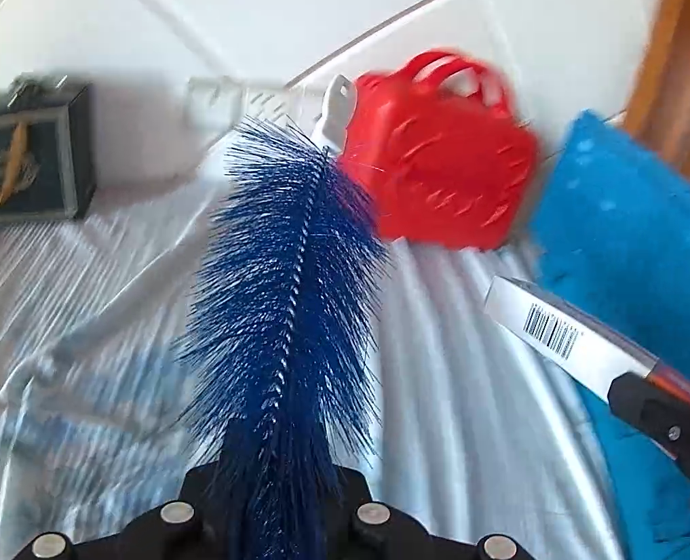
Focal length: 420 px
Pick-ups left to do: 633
quick q: the long blue bristle brush at pixel x=288, y=303 farther from cam than the point at pixel x=0, y=167? Yes or no? no
Which sits in front relative to the camera, the surface at x=436, y=270 or the surface at x=503, y=242? the surface at x=436, y=270
Work out how far the box at pixel x=567, y=336 is from the camera's viewpoint. approx. 17.6 cm
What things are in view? Blue brush, red case, dark box, blue board-like object, barcoded box, silvery cloth
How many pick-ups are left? 633 pick-ups
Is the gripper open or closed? Closed on the brush
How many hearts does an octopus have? An octopus has three hearts.
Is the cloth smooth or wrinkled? The cloth is wrinkled.
